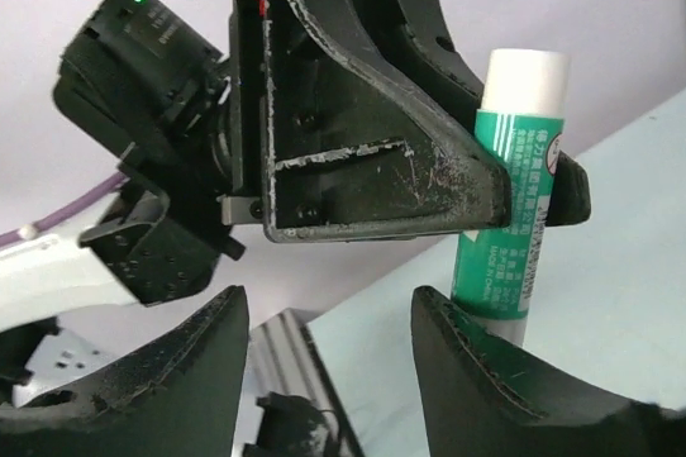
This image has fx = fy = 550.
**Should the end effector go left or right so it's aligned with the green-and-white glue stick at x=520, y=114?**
right

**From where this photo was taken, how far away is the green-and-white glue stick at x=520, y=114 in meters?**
0.115 meters

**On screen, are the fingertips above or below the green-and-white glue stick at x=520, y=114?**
below

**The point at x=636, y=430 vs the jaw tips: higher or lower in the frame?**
lower

